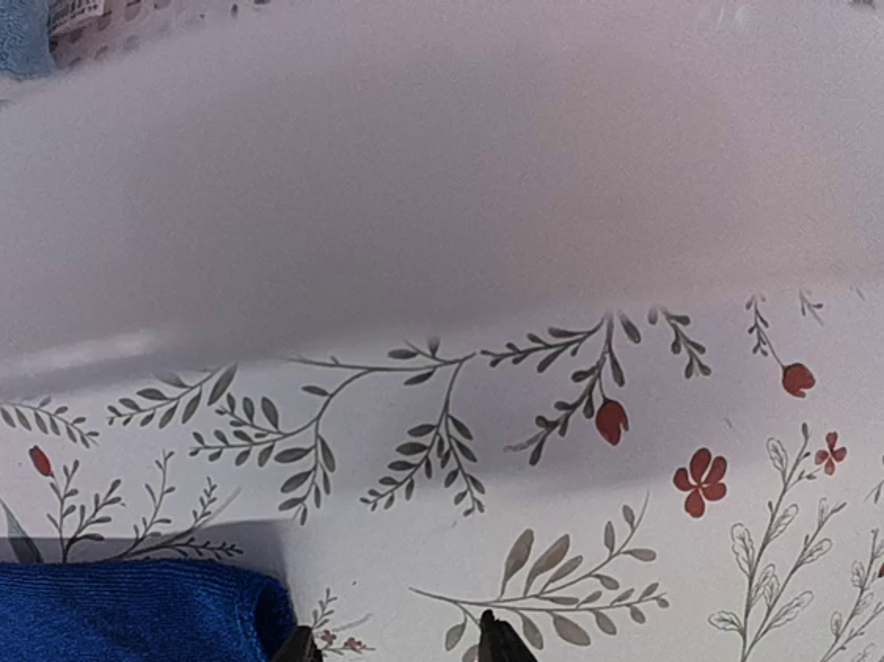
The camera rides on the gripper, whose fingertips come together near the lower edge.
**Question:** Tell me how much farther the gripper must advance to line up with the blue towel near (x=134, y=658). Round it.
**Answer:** Roughly 2 cm.

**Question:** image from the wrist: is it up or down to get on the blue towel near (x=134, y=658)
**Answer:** Down.

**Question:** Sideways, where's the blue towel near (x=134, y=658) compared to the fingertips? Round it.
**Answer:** Left: 8 cm.

